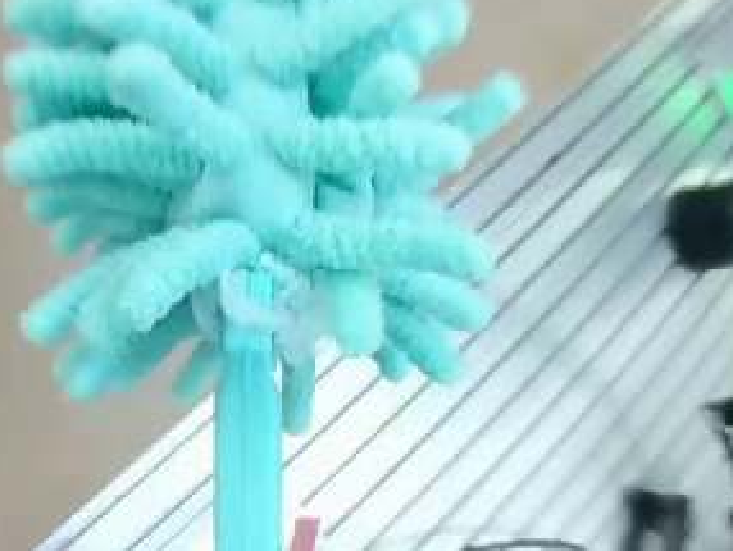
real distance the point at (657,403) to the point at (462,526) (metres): 0.235
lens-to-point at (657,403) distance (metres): 0.805
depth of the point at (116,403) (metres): 0.422
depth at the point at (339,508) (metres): 0.637
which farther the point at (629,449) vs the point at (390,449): point at (629,449)
